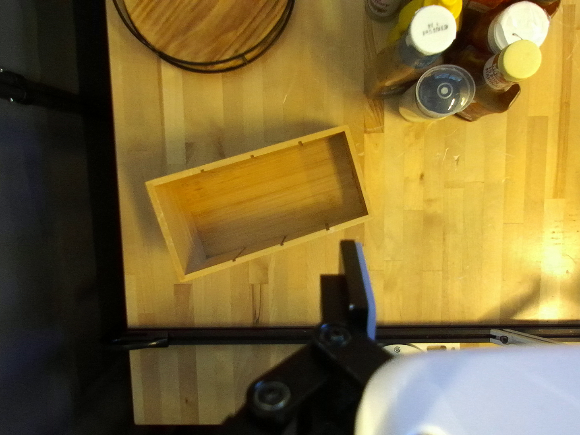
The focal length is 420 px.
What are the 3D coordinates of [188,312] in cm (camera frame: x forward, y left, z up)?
(63.7, 15.1, -14.3)

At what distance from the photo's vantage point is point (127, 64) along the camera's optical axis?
1.981 feet

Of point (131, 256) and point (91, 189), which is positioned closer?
point (131, 256)

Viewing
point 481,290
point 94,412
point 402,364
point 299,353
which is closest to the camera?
point 402,364

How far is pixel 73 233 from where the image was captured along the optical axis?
2.475 ft

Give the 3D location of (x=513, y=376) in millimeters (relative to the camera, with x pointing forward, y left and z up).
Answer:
(73, -39, -28)

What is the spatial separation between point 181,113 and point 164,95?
3.4 centimetres

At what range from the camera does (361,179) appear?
1.783ft

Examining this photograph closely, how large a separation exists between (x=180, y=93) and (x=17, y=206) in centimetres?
29.5

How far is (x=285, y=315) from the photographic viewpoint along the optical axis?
62.8 cm

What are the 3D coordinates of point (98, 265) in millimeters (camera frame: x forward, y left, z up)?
(822, 365, -93)

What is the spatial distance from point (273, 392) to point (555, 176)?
625mm

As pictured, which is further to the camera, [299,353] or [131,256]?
[131,256]

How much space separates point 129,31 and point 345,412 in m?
0.626

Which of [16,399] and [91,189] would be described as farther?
[91,189]

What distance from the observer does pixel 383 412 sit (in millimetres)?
70

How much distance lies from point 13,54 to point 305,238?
529 millimetres

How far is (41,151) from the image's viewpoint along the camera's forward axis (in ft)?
2.266

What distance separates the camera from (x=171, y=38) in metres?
0.571

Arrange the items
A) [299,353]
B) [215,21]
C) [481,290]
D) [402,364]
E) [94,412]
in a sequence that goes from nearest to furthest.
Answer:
[402,364], [299,353], [215,21], [481,290], [94,412]

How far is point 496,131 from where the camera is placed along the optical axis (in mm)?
582

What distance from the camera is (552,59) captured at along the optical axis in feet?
1.862

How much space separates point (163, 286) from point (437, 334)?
0.408 metres
